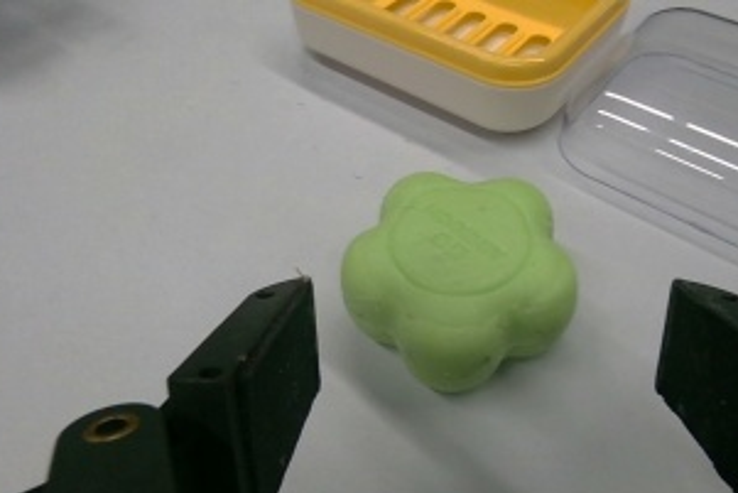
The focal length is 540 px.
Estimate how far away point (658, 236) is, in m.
0.186
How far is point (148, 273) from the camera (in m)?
0.181
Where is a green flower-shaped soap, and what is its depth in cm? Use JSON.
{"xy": [459, 278], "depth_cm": 13.5}
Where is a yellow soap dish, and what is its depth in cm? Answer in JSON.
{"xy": [464, 45], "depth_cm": 19.0}
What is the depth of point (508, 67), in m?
0.185
